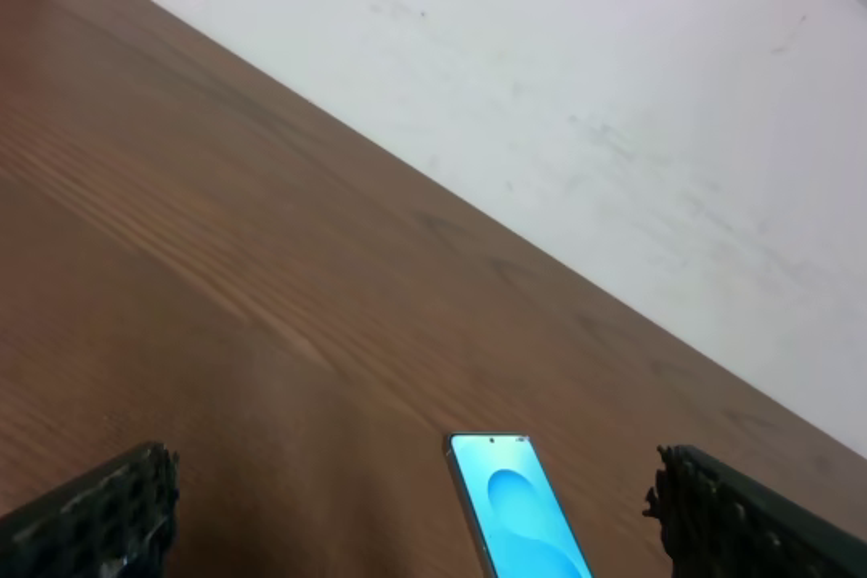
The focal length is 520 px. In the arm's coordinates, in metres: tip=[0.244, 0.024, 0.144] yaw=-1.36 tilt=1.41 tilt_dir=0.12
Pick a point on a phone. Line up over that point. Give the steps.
Phone: at (527, 545)
Spot straight below the gripper: below the image
Offset right in the image ≈ 0.155 m
Offset up in the image ≈ 0.092 m
Image right, in the arm's axes = (cos(yaw), sin(yaw)) = (cos(-1.36), sin(-1.36)) = (0.209, -0.978)
Image up, in the arm's axes = (-sin(yaw), cos(yaw)) = (0.978, 0.209)
Move = offset right * image right + offset up * image up = 0.155 * (0.209, -0.978) + 0.092 * (0.978, 0.209) = (0.122, -0.132) m
New position = tip + move = (0.244, 0.024) + (0.122, -0.132) = (0.366, -0.108) m
Length of the move = sqrt(0.122^2 + (-0.132)^2) = 0.180 m
Lined up before the move (within 0.02 m)? 0.180 >= 0.02, so no
